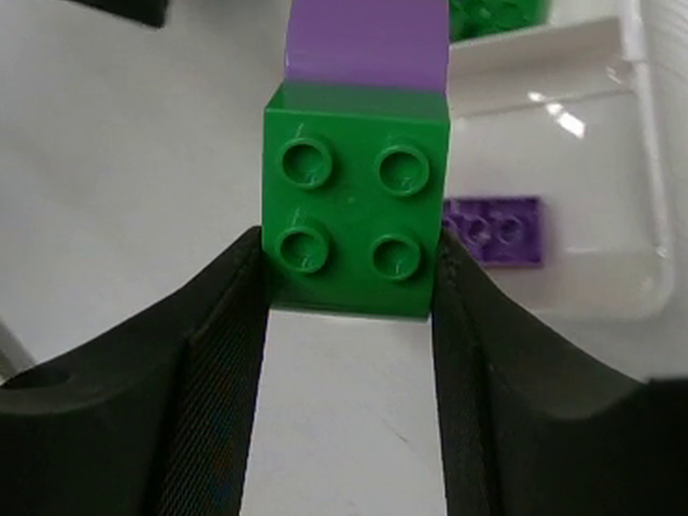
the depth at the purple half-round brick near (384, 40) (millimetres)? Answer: 144
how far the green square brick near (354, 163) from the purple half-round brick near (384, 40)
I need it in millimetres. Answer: 30
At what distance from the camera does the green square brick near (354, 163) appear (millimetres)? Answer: 127
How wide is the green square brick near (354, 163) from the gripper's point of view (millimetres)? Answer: 31
